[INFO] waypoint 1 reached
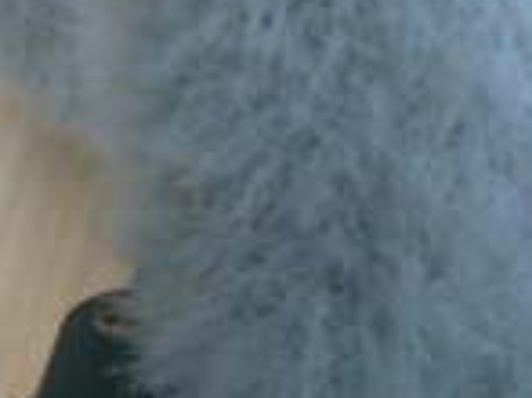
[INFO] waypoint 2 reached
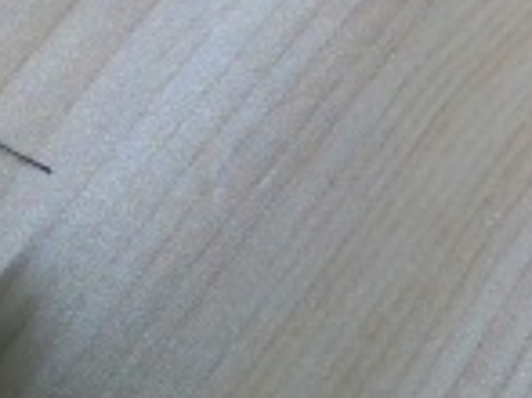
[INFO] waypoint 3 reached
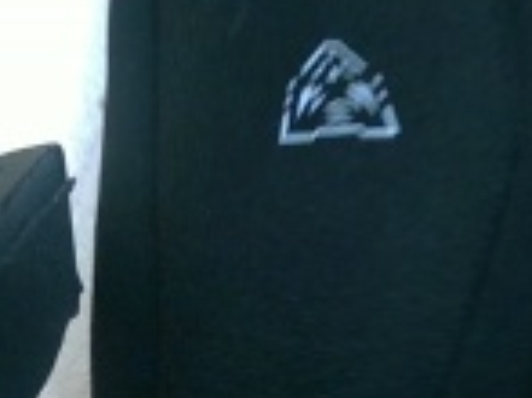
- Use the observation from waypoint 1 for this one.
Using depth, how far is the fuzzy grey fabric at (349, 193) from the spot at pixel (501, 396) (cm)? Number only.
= 2.2
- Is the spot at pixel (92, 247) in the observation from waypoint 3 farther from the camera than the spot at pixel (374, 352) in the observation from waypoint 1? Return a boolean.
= true
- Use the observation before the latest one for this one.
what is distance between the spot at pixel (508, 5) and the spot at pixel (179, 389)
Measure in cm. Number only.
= 7.1
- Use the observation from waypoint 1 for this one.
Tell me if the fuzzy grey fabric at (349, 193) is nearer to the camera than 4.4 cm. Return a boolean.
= false
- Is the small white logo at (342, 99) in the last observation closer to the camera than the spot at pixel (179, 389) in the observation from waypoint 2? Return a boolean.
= false
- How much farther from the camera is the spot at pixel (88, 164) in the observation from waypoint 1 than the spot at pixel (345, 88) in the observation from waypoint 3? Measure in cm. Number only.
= 2.8
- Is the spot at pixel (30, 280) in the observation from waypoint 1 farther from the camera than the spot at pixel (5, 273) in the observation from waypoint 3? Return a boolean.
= true
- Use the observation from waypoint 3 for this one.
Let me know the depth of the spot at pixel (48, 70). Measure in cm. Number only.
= 13.5
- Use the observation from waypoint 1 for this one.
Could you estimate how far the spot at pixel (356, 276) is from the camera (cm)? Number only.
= 6.3
